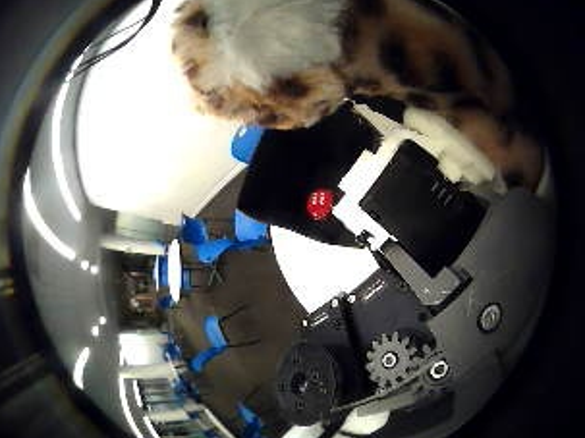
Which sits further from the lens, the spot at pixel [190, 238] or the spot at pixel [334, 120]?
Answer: the spot at pixel [190, 238]
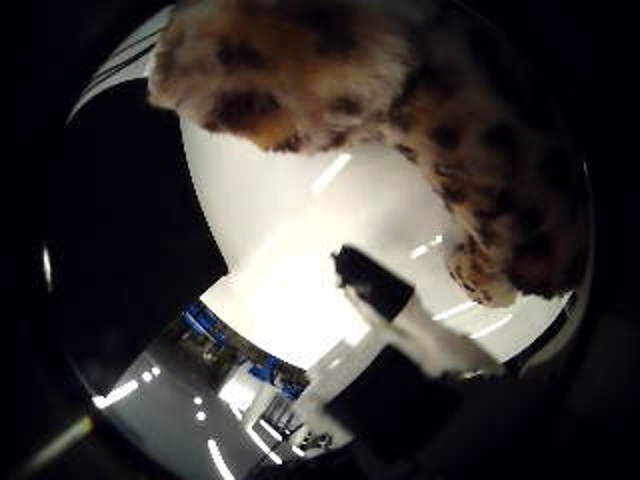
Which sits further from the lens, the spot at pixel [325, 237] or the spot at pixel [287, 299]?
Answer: the spot at pixel [287, 299]
